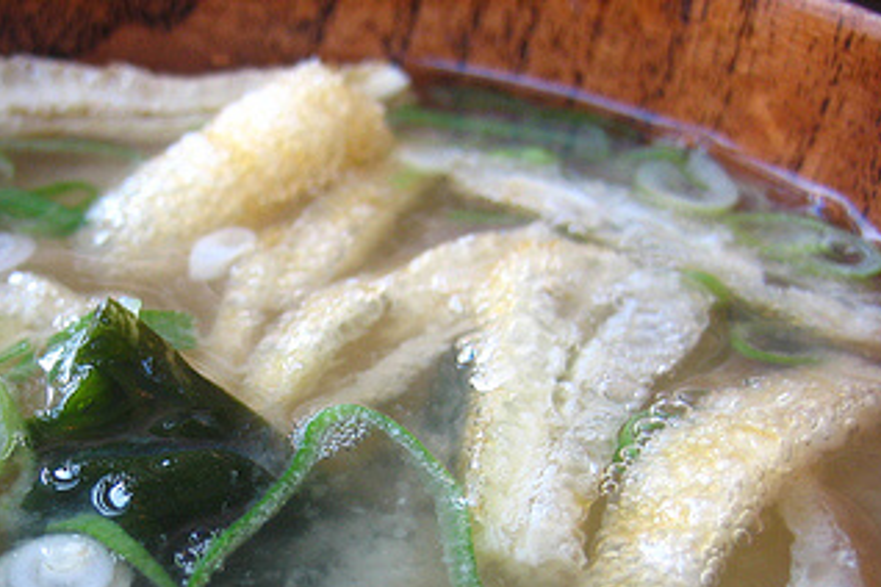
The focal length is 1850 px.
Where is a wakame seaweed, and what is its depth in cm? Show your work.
Pixel: (142, 438)
Opposite edges: (45, 364), (242, 510)
Size in pixels = sqrt((242 - 45)^2 + (510 - 364)^2) = 245 px
True size: about 1.7 cm
Distance = focal length * true size / size in pixels = 1850 * 1.7 / 245 = 12.8 cm
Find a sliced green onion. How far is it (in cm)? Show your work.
Pixel: (322, 447)
Opposite edges: (264, 491), (469, 516)
Size in pixels = sqrt((469 - 264)^2 + (516 - 491)^2) = 207 px
True size: about 1.4 cm
Distance = focal length * true size / size in pixels = 1850 * 1.4 / 207 = 12.5 cm
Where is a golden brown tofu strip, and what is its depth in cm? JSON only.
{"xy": [677, 245], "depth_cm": 16.0}
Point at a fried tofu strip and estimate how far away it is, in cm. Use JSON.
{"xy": [76, 101], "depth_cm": 17.9}
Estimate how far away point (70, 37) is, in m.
0.183
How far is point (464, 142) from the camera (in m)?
0.179
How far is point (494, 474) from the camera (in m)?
0.128
